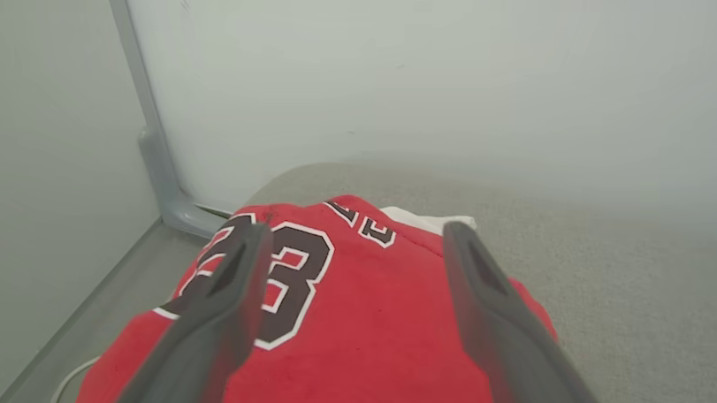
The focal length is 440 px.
Check whether the distance from the camera to the surface at [358, 333] exceeds 0.13 metres. Yes or no?
Yes.

What's the depth to the surface at [489, 148]?
0.562 metres.

What's the camera depth reading for the surface at [486, 343]?
0.076 metres.

whether the surface at [399, 285] is farther from the viewer than the surface at [601, 158]
Yes or no?
No.

Depth check: which is nearer the camera, the surface at [285, 148] or the surface at [357, 290]?
The surface at [357, 290].

Using depth, how far is the surface at [358, 333] from the surface at [399, 285]?
0.039 metres.

